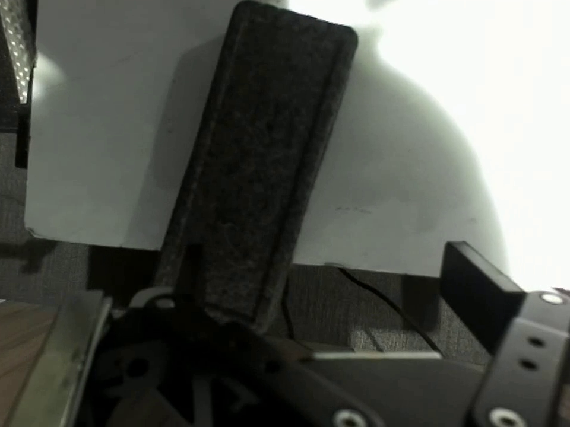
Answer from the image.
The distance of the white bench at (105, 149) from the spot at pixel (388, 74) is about 0.14 m.
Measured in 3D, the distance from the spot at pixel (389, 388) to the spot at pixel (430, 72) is 0.16 m.
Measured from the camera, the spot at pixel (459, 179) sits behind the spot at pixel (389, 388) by 0.11 m.
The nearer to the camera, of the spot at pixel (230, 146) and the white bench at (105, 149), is the spot at pixel (230, 146).
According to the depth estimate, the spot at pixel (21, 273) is 1.15 m from the camera.
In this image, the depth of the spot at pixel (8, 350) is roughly 0.78 m.
